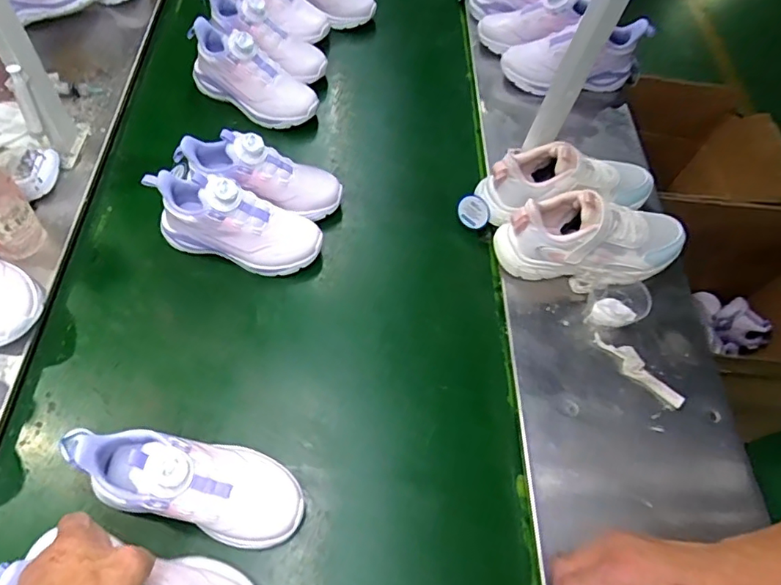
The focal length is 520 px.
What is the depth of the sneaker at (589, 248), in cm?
63.9
